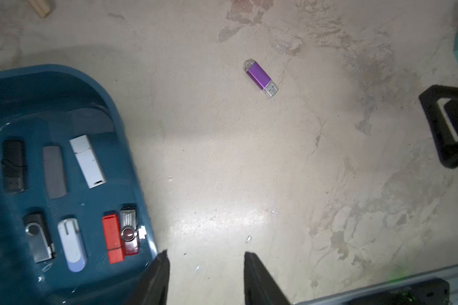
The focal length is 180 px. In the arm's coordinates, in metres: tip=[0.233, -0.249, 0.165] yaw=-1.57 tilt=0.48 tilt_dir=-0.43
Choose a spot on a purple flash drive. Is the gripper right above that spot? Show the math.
Purple flash drive: pixel (253, 69)
Going straight down, the gripper lands at: (185, 194)
Error right in the image: about 0.091 m
Error up in the image: about 0.156 m
Image right, in the arm's axes = (cos(yaw), sin(yaw)) = (cos(-1.57), sin(-1.57)) = (0.001, -1.000)
Image up, in the arm's axes = (-sin(yaw), cos(yaw)) = (1.000, 0.001)
Move = error right * image right + error up * image up = 0.091 * (0.001, -1.000) + 0.156 * (1.000, 0.001) = (0.156, -0.091) m
Target = tip + move = (0.233, -0.249) + (0.156, -0.091) = (0.389, -0.340) m
Distance to move = sqrt(0.156^2 + (-0.091)^2) = 0.181 m
Lined up (within 0.02 m)? 0.181 >= 0.02, so no
